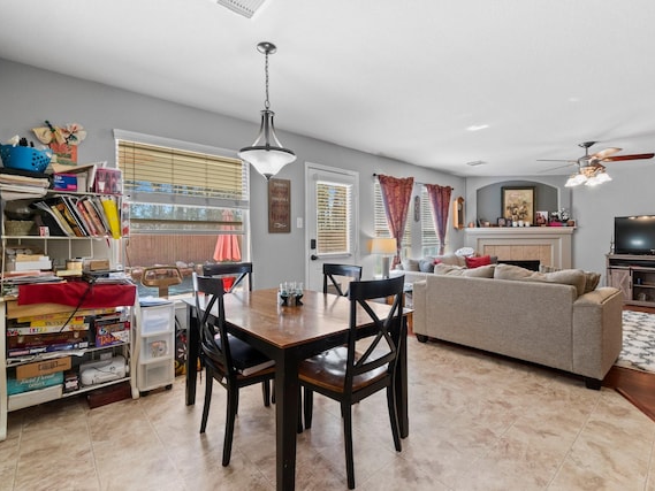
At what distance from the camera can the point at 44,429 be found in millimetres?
2309

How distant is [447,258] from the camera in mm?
5975

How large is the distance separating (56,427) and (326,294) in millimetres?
1948

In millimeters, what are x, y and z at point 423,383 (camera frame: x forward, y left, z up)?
(2847, -796, -1146)

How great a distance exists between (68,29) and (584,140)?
18.0 ft

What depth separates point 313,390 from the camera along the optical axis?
188cm

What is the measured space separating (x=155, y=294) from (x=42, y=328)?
3.49 ft

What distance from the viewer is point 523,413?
2.33 meters

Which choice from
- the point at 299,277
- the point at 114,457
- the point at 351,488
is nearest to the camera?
the point at 351,488

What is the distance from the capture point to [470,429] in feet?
7.08

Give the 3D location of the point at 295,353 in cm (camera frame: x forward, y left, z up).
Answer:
(162, 15, -50)

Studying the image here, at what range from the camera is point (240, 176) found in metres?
3.85

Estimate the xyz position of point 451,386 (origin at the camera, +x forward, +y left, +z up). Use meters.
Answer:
(2.77, -1.01, -1.15)

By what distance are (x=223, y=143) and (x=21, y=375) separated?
8.29 feet

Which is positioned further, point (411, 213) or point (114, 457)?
point (411, 213)

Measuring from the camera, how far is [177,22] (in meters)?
2.15

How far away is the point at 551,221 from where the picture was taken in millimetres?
6884

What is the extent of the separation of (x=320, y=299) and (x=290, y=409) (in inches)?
39.1

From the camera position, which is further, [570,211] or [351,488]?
[570,211]

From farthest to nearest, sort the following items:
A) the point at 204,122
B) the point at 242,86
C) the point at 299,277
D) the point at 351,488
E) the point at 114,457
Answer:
the point at 299,277
the point at 204,122
the point at 242,86
the point at 114,457
the point at 351,488

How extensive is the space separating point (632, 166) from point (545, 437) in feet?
20.6

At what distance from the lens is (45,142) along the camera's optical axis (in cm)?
273

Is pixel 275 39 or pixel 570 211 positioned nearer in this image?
pixel 275 39
